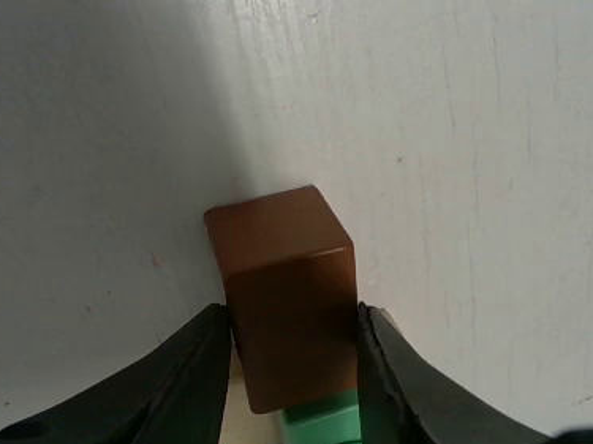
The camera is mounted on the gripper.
The brown notched block located at <280, 247> — how wide is it in reality?
A. 0.7 inches B. 1.1 inches C. 0.5 inches
Answer: B.
Range to the brown notched block located at <280, 247>?
A. 42.9 inches B. 10.7 inches C. 21.4 inches D. 5.3 inches
Answer: D.
How far does the brown notched block located at <280, 247> extend at its longest?
A. 1.2 inches B. 2.0 inches C. 0.7 inches D. 3.5 inches
Answer: B.
